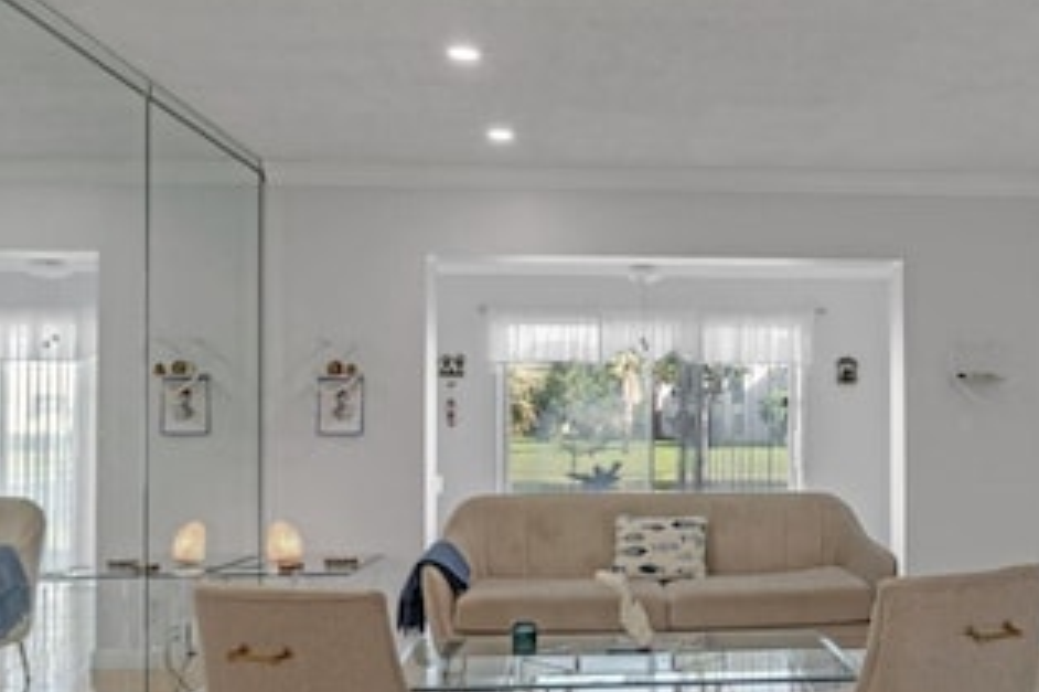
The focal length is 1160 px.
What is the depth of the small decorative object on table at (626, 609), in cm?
434.4
